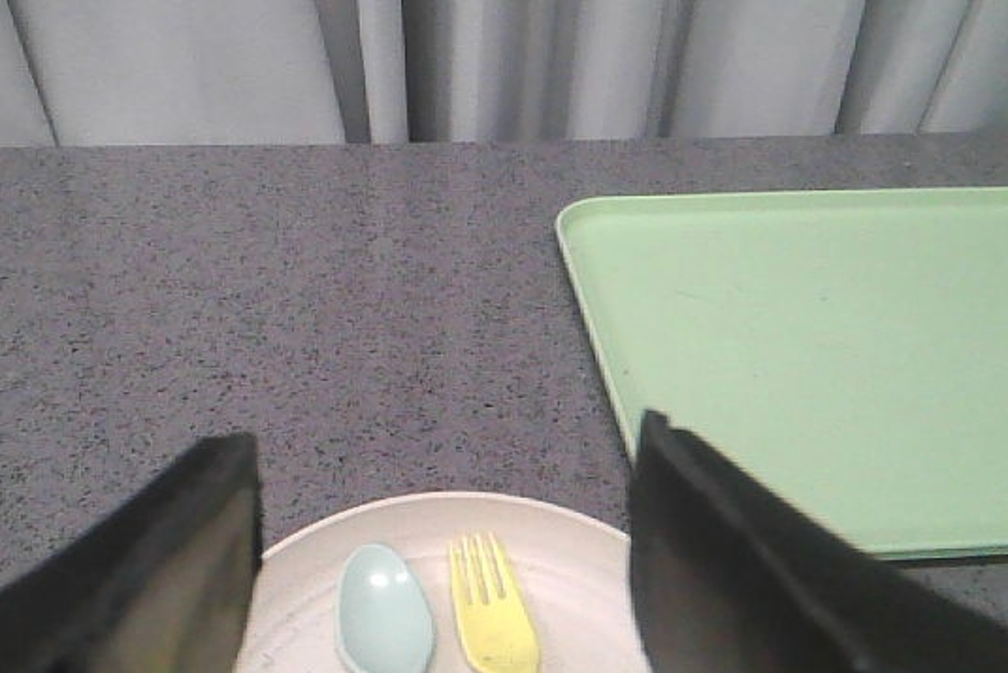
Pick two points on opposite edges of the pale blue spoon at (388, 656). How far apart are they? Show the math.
Actual span ≈ 3.1 cm
Opposite edges: (342, 659), (432, 654)
Span in the image = √((432 − 342)² + (659 − 654)²) = 90 px
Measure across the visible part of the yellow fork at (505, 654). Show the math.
Actual span ≈ 2.4 cm
Opposite edges: (470, 665), (538, 645)
Span in the image = √((538 − 470)² + (665 − 645)²) = 71 px
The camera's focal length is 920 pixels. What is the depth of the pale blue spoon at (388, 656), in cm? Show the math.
Distance from the camera = focal length × actual span / span in the image = 920 × 3.1 / 90 = 31.7 cm
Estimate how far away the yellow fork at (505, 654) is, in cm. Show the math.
Distance from the camera = focal length × actual span / span in the image = 920 × 2.4 / 71 = 31.1 cm
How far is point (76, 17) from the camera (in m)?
0.580
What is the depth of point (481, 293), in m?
0.495
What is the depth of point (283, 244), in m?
0.532
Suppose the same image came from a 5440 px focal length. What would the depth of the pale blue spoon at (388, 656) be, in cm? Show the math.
Distance from the camera = focal length × actual span / span in the image = 5440 × 3.1 / 90 = 187.4 cm
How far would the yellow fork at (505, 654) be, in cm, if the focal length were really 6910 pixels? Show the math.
Distance from the camera = focal length × actual span / span in the image = 6910 × 2.4 / 71 = 233.6 cm
